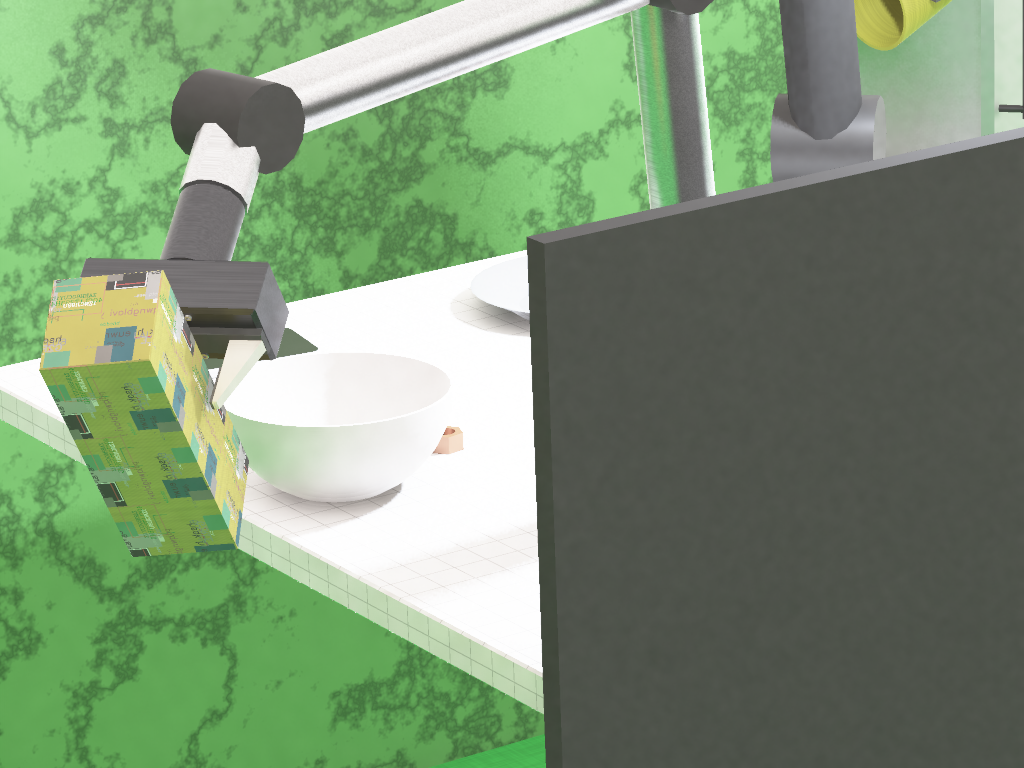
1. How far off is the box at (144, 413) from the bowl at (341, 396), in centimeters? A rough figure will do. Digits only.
58
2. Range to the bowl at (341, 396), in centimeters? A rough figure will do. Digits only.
332
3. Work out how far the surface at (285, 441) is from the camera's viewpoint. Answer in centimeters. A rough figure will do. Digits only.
316
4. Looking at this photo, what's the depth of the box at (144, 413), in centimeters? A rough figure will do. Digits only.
274
